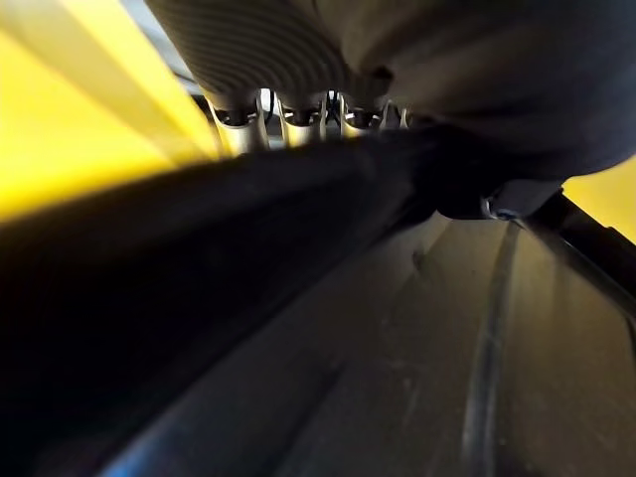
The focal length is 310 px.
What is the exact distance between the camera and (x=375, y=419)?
7.9 centimetres

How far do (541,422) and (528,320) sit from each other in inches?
1.01

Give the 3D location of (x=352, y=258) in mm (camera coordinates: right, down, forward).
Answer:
(7, 1, 75)

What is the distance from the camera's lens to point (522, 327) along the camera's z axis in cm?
8.5

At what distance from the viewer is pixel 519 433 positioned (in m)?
0.075

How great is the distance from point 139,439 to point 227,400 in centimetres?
1.2

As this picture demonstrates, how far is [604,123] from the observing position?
0.142ft

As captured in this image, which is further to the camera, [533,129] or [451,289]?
[451,289]

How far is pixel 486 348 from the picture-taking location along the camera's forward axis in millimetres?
85

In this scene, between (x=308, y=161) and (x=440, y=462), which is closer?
(x=308, y=161)

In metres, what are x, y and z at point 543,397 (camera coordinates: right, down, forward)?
(0.051, 0.033, 0.074)

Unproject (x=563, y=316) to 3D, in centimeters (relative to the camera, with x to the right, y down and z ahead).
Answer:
(6.8, 1.7, 8.9)

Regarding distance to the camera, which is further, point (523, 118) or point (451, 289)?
point (451, 289)

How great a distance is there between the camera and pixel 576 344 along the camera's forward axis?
0.086 m

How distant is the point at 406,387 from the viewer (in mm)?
107

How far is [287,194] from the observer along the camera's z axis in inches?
1.99

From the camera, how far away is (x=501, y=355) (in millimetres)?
81

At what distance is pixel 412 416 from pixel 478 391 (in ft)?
0.072

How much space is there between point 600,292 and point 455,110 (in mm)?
84

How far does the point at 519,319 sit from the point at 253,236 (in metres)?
0.077

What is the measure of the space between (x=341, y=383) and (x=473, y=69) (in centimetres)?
9.3
